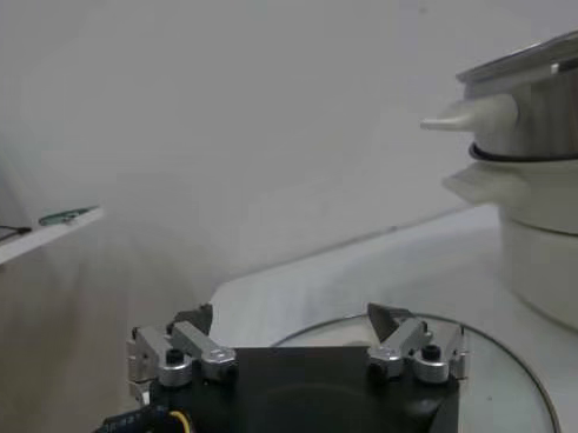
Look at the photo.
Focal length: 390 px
Tell which is farther away: the spot at pixel x=107, y=80 or the spot at pixel x=33, y=408. Reply in plain English. Farther: the spot at pixel x=33, y=408
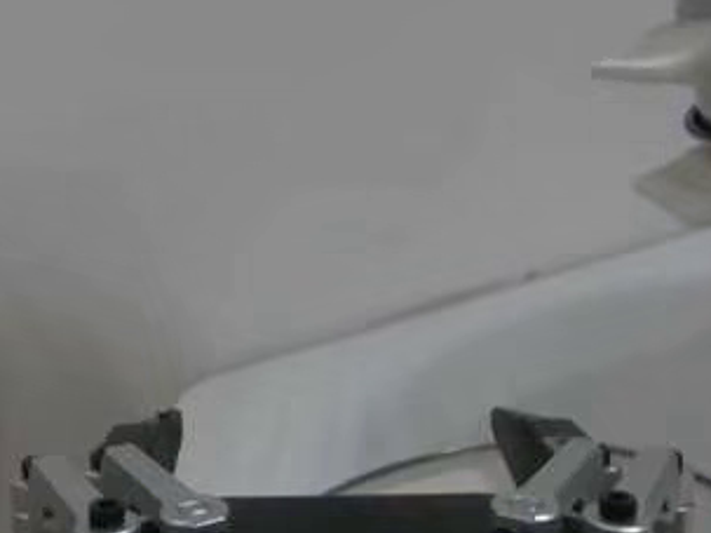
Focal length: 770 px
Tell which is farther away: the spot at pixel x=639, y=360 or the spot at pixel x=583, y=189. Reply in plain English. Farther: the spot at pixel x=583, y=189
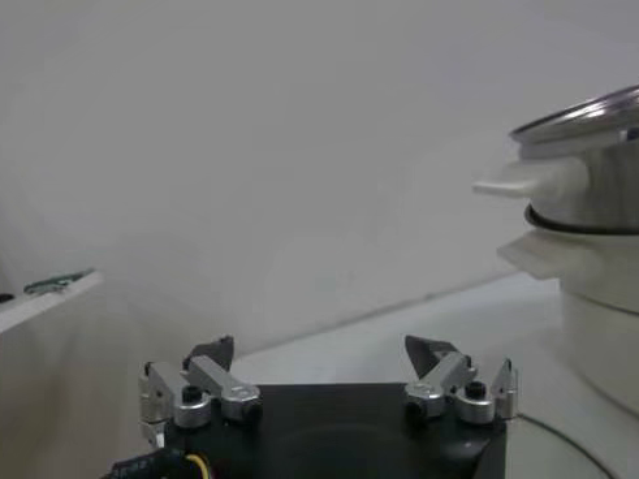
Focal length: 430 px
Tell which is farther away: the spot at pixel x=547, y=426 or the spot at pixel x=260, y=315. Reply in plain English. Farther: the spot at pixel x=260, y=315
